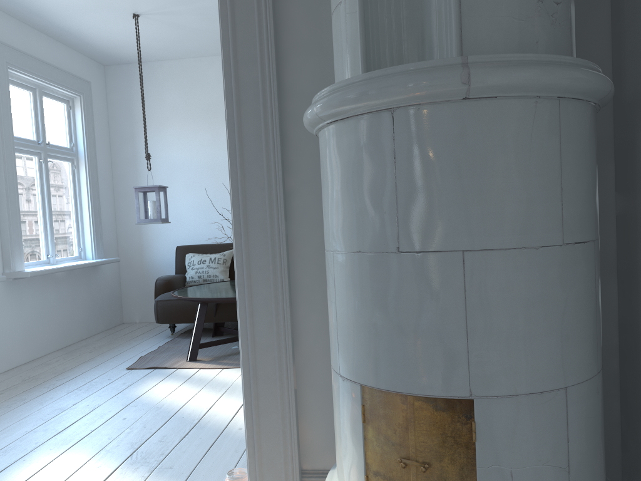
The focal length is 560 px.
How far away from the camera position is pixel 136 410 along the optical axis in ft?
10.4

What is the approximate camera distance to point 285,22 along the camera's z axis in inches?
71.3

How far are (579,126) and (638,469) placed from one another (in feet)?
3.56

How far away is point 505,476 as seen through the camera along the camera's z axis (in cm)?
119

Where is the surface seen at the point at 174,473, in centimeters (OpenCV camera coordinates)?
(-61, 93, 233)

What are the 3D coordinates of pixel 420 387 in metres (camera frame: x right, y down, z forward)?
(0.22, 0.30, 1.22)

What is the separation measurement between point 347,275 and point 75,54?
17.0 feet

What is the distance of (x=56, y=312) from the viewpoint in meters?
4.93

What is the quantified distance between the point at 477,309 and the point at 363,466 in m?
0.49

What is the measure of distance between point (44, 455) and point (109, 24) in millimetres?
3700

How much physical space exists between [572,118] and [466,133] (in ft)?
0.83

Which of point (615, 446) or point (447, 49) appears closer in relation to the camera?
point (447, 49)

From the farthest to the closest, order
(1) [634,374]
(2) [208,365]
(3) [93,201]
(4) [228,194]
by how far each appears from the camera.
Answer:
(4) [228,194], (3) [93,201], (2) [208,365], (1) [634,374]

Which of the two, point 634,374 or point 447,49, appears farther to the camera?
point 634,374

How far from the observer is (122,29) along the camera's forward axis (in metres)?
4.94

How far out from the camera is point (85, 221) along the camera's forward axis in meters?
5.48

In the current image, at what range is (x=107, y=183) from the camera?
19.6 ft

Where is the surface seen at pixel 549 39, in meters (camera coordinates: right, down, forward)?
(0.51, -0.47, 1.24)

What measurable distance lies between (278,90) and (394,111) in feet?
2.30

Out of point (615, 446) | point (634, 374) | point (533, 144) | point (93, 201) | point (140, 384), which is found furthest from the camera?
point (93, 201)

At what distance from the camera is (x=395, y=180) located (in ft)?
3.97

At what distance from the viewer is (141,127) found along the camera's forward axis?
600cm

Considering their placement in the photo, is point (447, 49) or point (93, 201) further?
point (93, 201)
